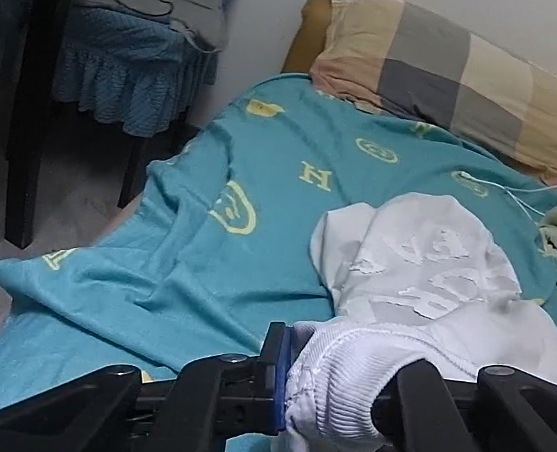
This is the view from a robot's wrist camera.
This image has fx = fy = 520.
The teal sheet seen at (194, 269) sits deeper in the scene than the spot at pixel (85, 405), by 0.311 metres.
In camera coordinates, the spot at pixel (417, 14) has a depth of 1.086 metres.
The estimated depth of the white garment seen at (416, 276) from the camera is 0.398 metres.
